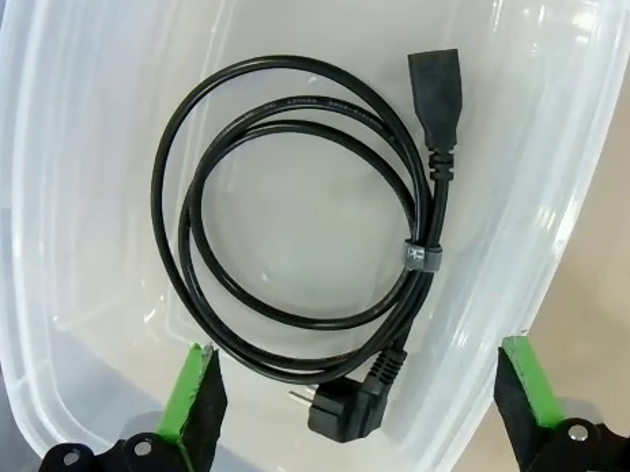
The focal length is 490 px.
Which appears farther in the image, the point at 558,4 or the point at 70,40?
the point at 558,4

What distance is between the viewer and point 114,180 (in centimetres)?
25.8

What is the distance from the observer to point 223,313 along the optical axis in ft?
0.970

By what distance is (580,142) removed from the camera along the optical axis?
0.134 m

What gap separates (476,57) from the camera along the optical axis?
0.730 feet

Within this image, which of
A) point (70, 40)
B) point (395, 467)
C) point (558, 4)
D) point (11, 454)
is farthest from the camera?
point (11, 454)

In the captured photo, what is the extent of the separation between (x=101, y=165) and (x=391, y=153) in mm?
151

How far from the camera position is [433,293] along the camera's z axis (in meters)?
0.278

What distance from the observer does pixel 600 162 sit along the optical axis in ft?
0.769

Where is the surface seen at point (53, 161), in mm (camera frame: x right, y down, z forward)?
(-120, -33, 203)

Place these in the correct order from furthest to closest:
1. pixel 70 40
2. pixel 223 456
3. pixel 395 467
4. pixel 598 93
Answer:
pixel 223 456 > pixel 395 467 > pixel 70 40 > pixel 598 93

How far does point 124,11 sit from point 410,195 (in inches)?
6.65

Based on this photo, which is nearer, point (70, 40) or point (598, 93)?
point (598, 93)

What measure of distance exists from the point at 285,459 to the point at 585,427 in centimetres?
29.8

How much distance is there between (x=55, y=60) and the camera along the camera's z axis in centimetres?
18.0

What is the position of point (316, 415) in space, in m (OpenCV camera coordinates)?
(0.000, 0.098, 0.258)

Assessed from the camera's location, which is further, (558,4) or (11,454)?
(11,454)

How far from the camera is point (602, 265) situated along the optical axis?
0.830ft

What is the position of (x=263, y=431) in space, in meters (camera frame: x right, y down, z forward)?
(-0.040, 0.143, 0.341)

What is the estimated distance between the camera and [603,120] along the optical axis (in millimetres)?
129

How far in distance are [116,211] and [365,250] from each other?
5.63 inches

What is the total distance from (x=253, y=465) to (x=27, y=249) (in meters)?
0.245

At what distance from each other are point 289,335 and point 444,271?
0.099m
